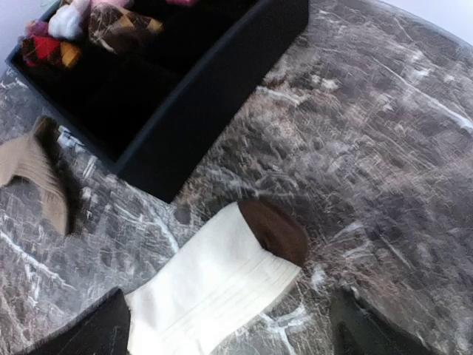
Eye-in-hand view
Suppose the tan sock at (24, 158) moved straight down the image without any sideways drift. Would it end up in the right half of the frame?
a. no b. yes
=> a
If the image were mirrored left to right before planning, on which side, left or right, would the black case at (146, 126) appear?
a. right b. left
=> a
